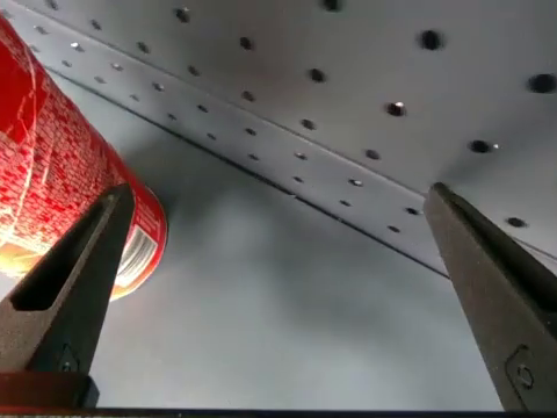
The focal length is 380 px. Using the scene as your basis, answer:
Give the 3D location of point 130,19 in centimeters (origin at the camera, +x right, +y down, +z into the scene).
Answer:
(-5.9, -7.6, 14.6)

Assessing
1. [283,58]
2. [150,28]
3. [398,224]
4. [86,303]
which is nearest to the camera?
[86,303]

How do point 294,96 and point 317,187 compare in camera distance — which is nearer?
point 294,96

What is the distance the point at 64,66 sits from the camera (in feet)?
0.725

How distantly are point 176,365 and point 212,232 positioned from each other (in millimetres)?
70

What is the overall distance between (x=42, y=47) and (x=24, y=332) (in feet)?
0.684

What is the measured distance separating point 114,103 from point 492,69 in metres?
0.211

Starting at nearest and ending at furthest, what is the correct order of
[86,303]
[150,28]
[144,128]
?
[86,303]
[150,28]
[144,128]

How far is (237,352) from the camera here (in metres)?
0.187

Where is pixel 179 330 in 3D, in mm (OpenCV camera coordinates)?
(-51, 62, 190)

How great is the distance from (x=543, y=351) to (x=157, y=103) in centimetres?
18.9

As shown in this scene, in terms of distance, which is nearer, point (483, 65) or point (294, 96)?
point (483, 65)

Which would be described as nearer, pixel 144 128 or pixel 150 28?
pixel 150 28

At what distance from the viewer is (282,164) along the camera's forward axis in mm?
186

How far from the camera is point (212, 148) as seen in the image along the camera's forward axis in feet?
0.700

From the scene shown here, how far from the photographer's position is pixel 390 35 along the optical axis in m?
0.096

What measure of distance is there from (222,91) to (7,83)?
0.078m

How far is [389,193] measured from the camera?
0.158 m

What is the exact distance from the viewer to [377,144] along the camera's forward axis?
0.136 metres

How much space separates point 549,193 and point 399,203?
5.5cm

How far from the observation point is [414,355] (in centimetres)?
18.6

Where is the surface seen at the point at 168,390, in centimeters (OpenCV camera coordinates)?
(-5.3, 8.8, 18.0)

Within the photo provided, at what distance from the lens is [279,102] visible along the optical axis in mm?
145
